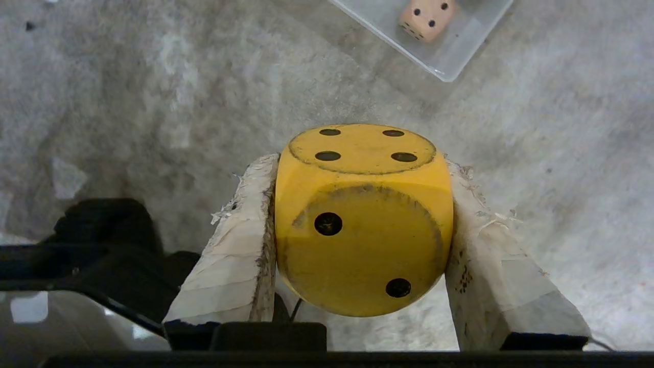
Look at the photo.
does the camera sit more than 600 mm from the spot at pixel (x=106, y=129)
Answer in JSON.
Answer:
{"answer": false}
I'd like to know the distance between the spot at pixel (x=106, y=129) and the spot at pixel (x=520, y=223). Measure in millimetres. Answer in JSON.
Answer:
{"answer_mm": 624}
How far is the spot at pixel (x=126, y=217) from where the picture was taken, in millimetres? Answer in JSON.
Answer:
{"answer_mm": 451}
distance from camera to the spot at pixel (x=583, y=277), in millimetres? Answer in JSON.
Answer:
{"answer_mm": 518}
What's the depth to the spot at pixel (x=520, y=223), in millimetres? Answer in JSON.
Answer:
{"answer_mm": 488}
From this vantage point, how far off is the spot at pixel (x=564, y=235), in millimetres? Answer in JSON.
Answer:
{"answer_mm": 495}
How far does the camera sit from the spot at pixel (x=127, y=165), in millimetres? Answer in JSON.
Answer:
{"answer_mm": 486}
